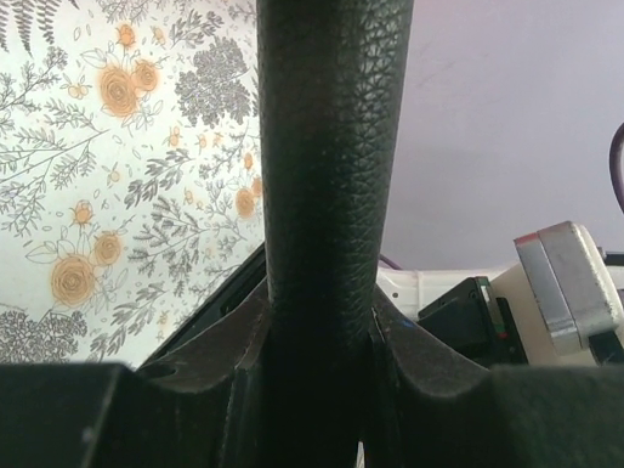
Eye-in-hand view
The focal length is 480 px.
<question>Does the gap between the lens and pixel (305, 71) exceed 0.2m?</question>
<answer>No.</answer>
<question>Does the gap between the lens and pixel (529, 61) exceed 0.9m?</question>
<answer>No.</answer>
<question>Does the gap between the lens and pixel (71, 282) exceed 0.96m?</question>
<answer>No.</answer>
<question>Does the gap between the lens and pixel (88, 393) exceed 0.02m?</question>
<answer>Yes.</answer>
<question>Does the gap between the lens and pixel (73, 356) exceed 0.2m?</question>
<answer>Yes.</answer>
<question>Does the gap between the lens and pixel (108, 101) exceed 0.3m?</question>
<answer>Yes.</answer>
